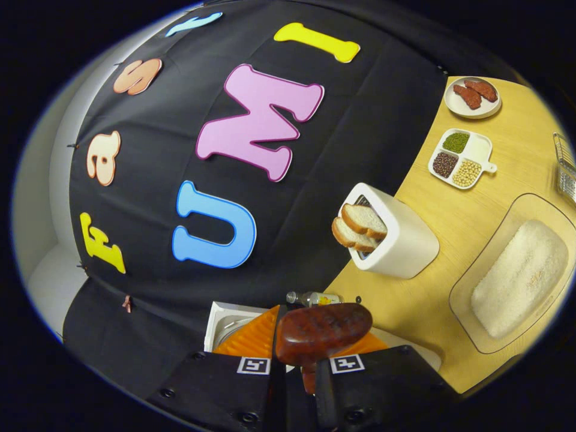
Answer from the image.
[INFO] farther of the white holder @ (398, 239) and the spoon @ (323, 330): white holder
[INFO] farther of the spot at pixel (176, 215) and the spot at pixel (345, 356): spot at pixel (176, 215)
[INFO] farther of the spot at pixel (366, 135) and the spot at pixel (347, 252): spot at pixel (347, 252)
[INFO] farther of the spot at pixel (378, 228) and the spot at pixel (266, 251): spot at pixel (266, 251)
